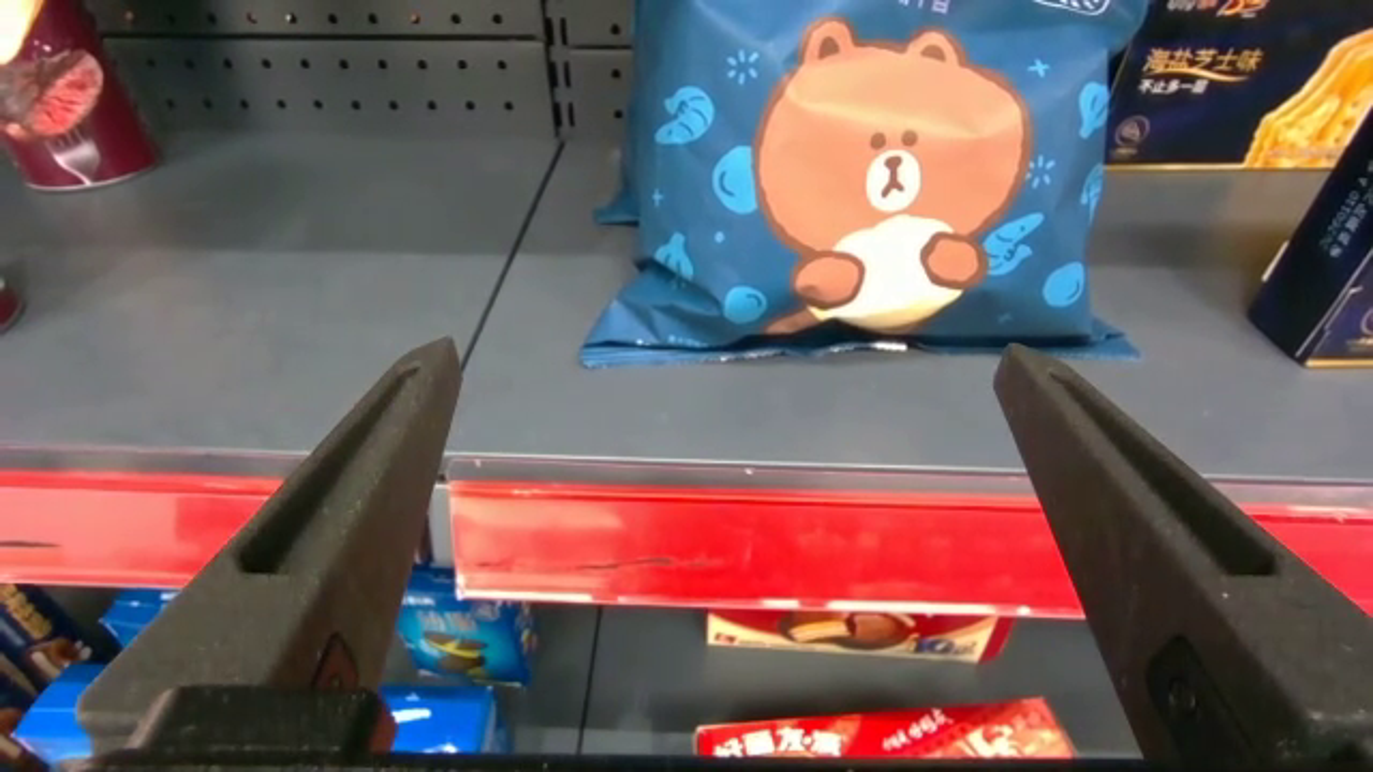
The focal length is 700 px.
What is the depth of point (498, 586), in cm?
24.4
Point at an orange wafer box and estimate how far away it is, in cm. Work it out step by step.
Position in the image: (1009, 730)
Edges: (698, 729), (1063, 729)
Apparent size = 1063 - 698 = 365 px
Actual size: about 25.2 cm
Distance = focal length * actual size / apparent size = 700 * 25.2 / 365 = 48.3 cm
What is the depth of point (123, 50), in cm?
43.6
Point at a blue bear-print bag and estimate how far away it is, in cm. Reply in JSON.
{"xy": [865, 146], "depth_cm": 26.2}
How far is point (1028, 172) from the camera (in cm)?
24.3
